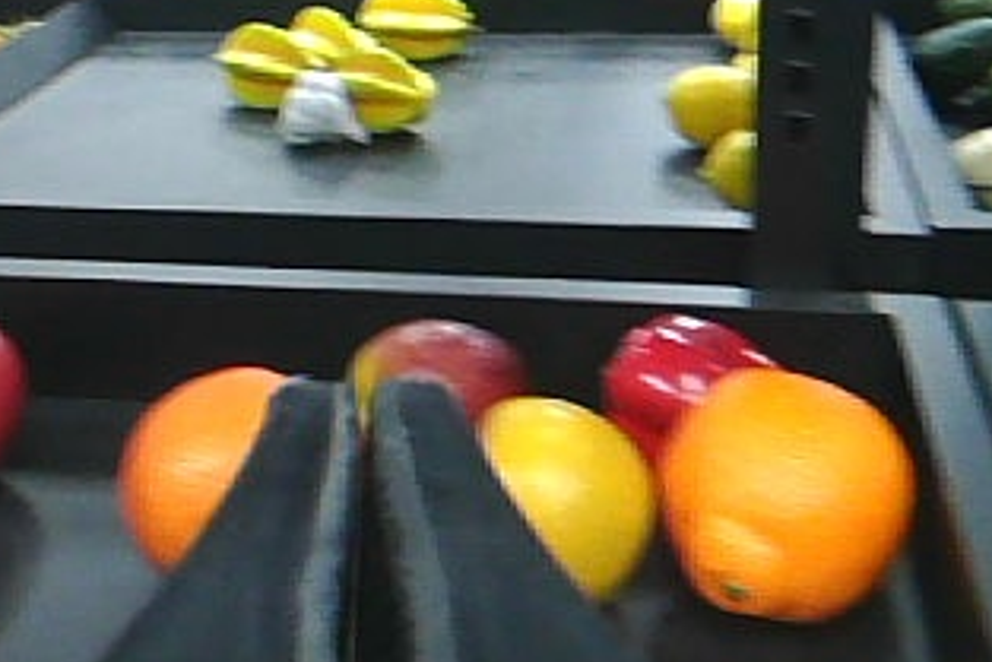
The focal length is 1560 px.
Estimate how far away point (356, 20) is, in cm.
156.0
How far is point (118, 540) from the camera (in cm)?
69.2
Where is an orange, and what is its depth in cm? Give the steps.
Pixel: (784, 473)
Endpoints: (745, 612), (823, 381)
Size in the image = sqrt((823 - 745)**2 + (612 - 381)**2) = 244 px
True size ~ 9.3 cm
Depth = focal length * true size / size in the image = 1560 * 9.3 / 244 = 59.5 cm
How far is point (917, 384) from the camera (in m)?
0.657
